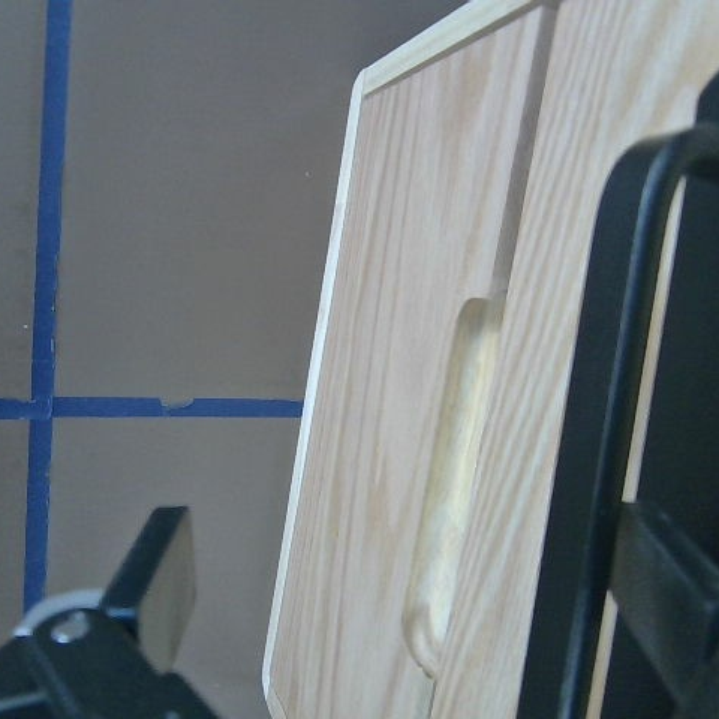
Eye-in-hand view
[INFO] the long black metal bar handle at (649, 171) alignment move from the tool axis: right: 4.3 cm / up: 7.7 cm
